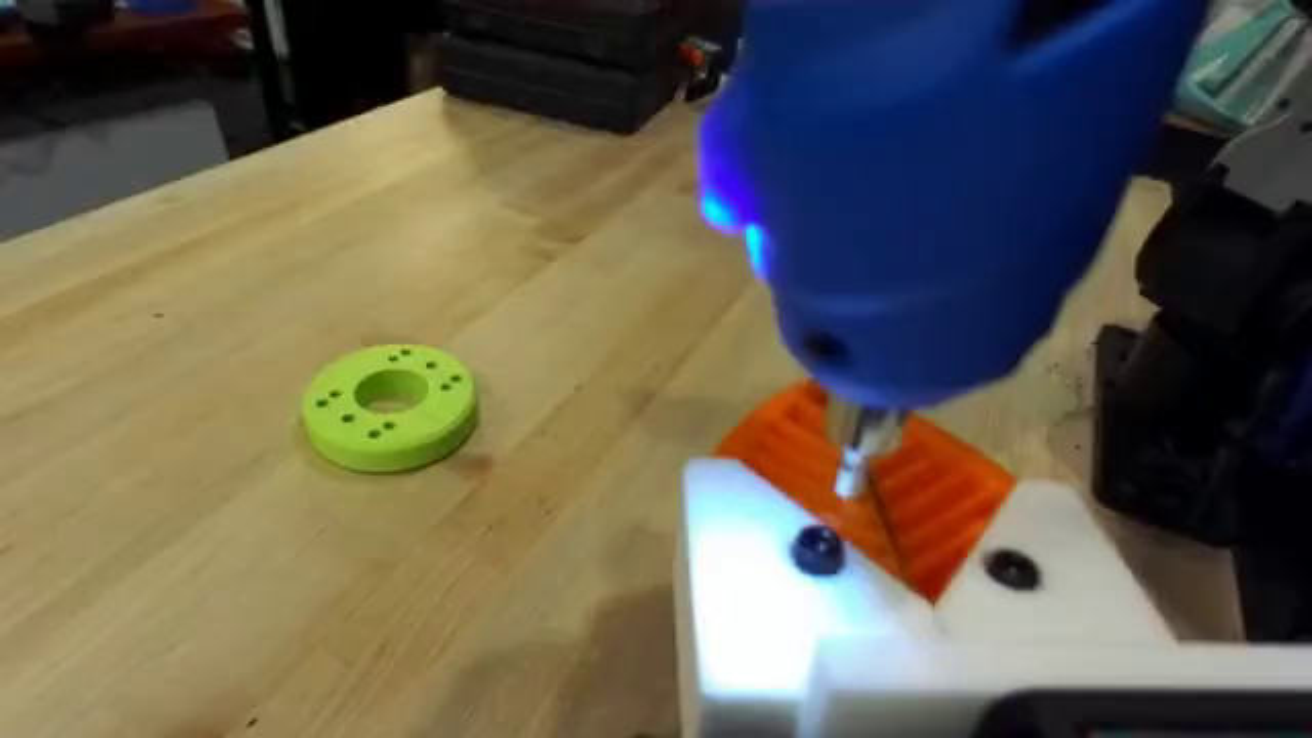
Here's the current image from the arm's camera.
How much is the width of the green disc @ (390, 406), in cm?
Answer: Close to 8.8 cm.
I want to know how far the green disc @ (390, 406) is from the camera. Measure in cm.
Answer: The depth is 41.4 cm.
